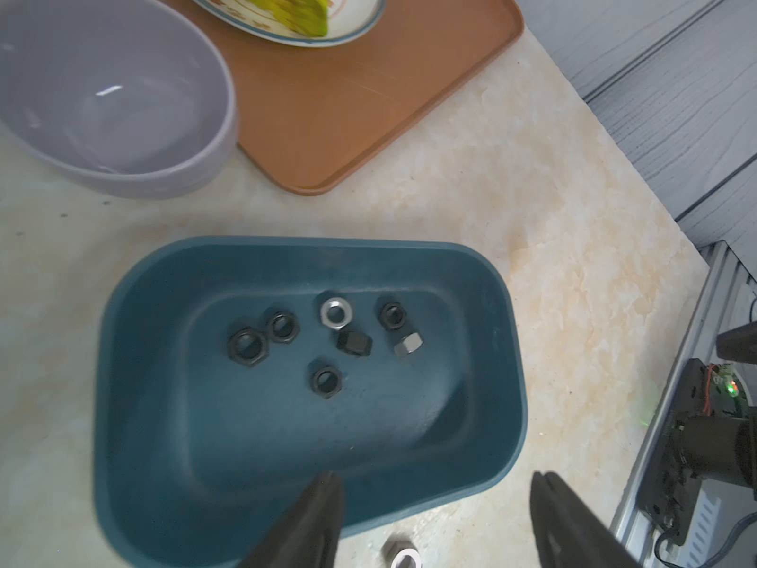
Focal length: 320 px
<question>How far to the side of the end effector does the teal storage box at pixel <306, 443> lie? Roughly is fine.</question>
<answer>left 9cm</answer>
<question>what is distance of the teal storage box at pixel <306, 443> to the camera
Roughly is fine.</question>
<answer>roughly 23cm</answer>
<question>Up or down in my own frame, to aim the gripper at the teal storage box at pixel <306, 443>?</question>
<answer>down</answer>
